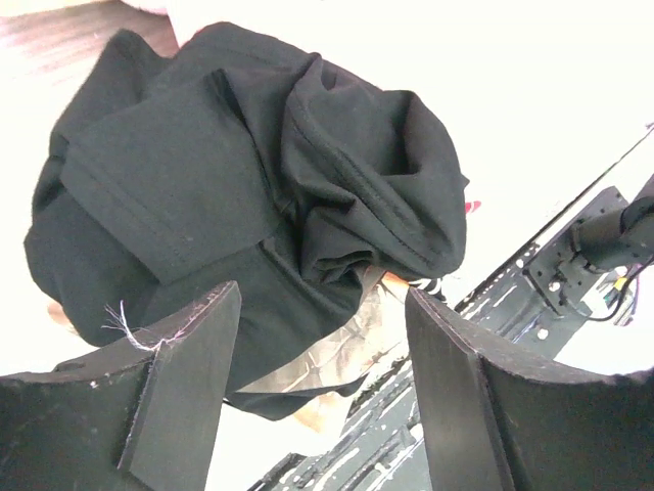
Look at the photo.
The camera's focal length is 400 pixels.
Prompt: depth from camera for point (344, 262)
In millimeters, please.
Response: About 228 mm.

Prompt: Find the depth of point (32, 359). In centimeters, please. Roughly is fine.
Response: About 29 cm.

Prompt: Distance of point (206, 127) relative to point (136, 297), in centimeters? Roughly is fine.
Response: About 10 cm.

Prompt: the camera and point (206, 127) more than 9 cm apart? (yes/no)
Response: Yes.

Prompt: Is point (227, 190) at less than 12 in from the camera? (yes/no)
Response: Yes.

